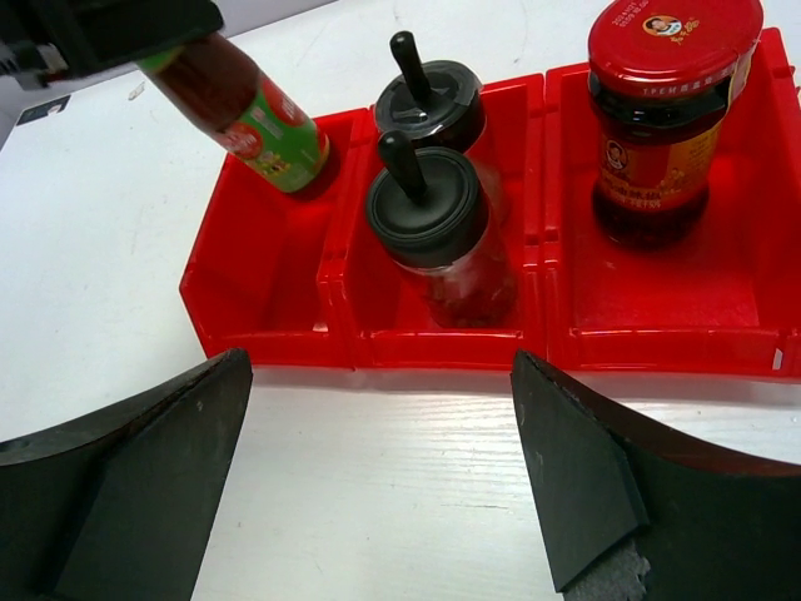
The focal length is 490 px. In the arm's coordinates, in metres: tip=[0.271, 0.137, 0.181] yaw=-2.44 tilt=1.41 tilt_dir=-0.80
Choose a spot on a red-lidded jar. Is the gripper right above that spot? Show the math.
Red-lidded jar: at (668, 59)
Going straight down, the gripper lands at: (497, 467)
Offset right in the picture ≈ 0.112 m
Offset up in the picture ≈ 0.128 m
Picture right, in the arm's axes = (cos(yaw), sin(yaw)) = (cos(-2.44), sin(-2.44)) = (-0.764, -0.645)
Picture up, in the arm's axes = (-sin(yaw), cos(yaw)) = (0.645, -0.764)
Move = offset right × picture right + offset up × picture up = 0.112 × (-0.764, -0.645) + 0.128 × (0.645, -0.764) = (-0.003, -0.170) m
Target = tip + move = (0.271, 0.137) + (-0.003, -0.170) = (0.268, -0.033) m
Distance to move = √((-0.003)² + (-0.170)²) = 0.170 m
Lined up (within 0.02 m)? 0.170 ≥ 0.02, so no
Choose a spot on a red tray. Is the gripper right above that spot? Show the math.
Red tray: at (290, 281)
Going straight down, the gripper lands at: (497, 467)
Offset right in the picture ≈ -0.156 m
Offset up in the picture ≈ 0.157 m
Picture right, in the arm's axes = (cos(yaw), sin(yaw)) = (cos(-2.44), sin(-2.44)) = (-0.764, -0.645)
Picture up, in the arm's axes = (-sin(yaw), cos(yaw)) = (0.645, -0.764)
Move = offset right × picture right + offset up × picture up = -0.156 × (-0.764, -0.645) + 0.157 × (0.645, -0.764) = (0.220, -0.019) m
Target = tip + move = (0.271, 0.137) + (0.220, -0.019) = (0.491, 0.118) m
Distance to move = √(0.220² + (-0.019)²) = 0.221 m
Lined up (within 0.02 m)? 0.221 ≥ 0.02, so no
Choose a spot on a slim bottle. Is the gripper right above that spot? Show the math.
Slim bottle: at (215, 84)
Going straight down, the gripper lands at: (497, 467)
Offset right in the picture ≈ -0.100 m
Offset up in the picture ≈ 0.172 m
Picture right, in the arm's axes = (cos(yaw), sin(yaw)) = (cos(-2.44), sin(-2.44)) = (-0.764, -0.645)
Picture up, in the arm's axes = (-sin(yaw), cos(yaw)) = (0.645, -0.764)
Move = offset right × picture right + offset up × picture up = -0.100 × (-0.764, -0.645) + 0.172 × (0.645, -0.764) = (0.187, -0.067) m
Target = tip + move = (0.271, 0.137) + (0.187, -0.067) = (0.458, 0.070) m
Distance to move = √(0.187² + (-0.067)²) = 0.199 m
Lined up (within 0.02 m)? 0.199 ≥ 0.02, so no
